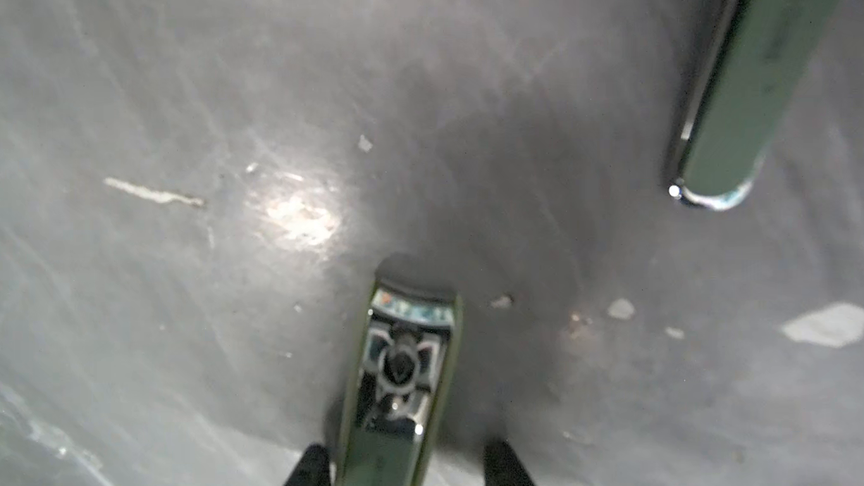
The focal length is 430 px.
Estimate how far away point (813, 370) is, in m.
0.08
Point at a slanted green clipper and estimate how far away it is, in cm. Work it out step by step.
Location: (412, 333)
Edges: (343, 415), (435, 437)
Span in pixels = √((435 − 343)² + (437 − 415)²) = 95 px
Real span ≈ 1.9 cm
Depth = focal length × real span ÷ span in pixels = 430 × 1.9 ÷ 95 = 8.6 cm
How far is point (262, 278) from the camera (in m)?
0.08
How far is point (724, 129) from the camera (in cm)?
6.4
